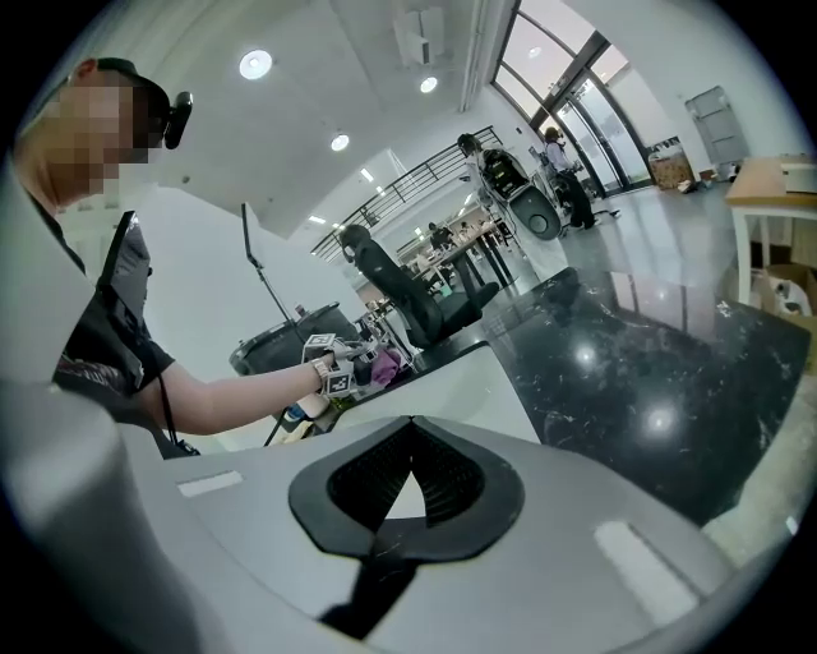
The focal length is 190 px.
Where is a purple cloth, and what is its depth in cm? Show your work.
Pixel: (387, 364)
Edge pixels: (382, 385), (389, 350)
Span in the image = √((389 − 382)² + (385 − 350)²) = 36 px
Real span ≈ 9.2 cm
Distance from the camera = focal length × real span ÷ span in the image = 190 × 9.2 ÷ 36 = 48.6 cm
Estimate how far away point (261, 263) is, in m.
1.061
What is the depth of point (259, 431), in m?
0.738
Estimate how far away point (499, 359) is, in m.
0.311
